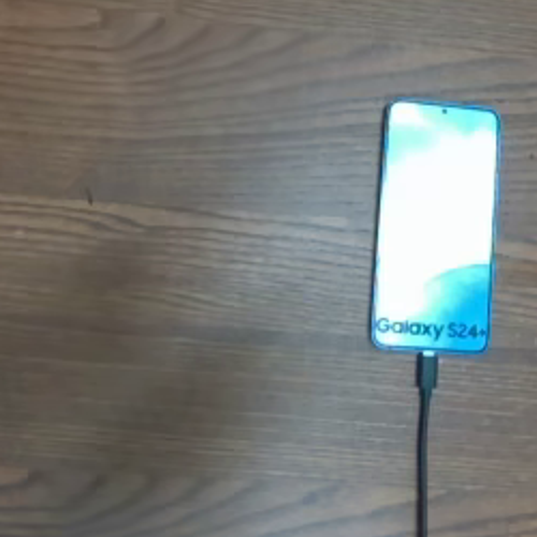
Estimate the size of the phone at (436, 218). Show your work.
Actual size ≈ 15.7 cm
Endpoints: (429, 351), (443, 104)
Size in the image = √((443 - 429)² + (351 - 104)²) = 247 px
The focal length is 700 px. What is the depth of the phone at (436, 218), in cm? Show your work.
Depth = focal length × actual size / size in the image = 700 × 15.7 / 247 = 44.5 cm
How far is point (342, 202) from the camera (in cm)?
44.7
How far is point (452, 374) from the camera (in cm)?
44.4
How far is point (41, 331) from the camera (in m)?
0.422
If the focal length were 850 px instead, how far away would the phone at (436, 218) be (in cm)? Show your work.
Depth = focal length × actual size / size in the image = 850 × 15.7 / 247 = 54.0 cm
